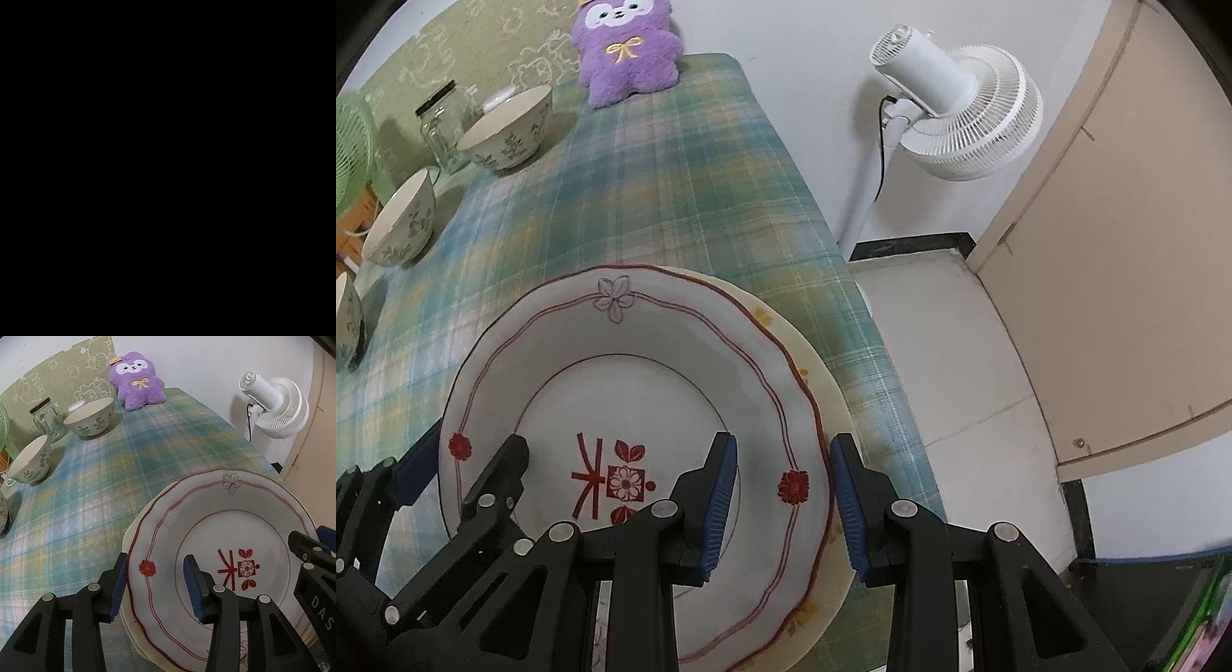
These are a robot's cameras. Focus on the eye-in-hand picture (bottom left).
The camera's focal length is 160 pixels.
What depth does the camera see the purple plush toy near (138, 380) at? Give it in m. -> 0.324
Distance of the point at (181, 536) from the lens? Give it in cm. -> 13.5
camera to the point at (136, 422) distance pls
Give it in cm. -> 32.8
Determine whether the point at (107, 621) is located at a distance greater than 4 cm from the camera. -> Yes.
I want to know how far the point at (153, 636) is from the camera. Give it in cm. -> 7.6
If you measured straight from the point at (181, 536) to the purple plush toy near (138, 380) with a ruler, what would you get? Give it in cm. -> 41.6
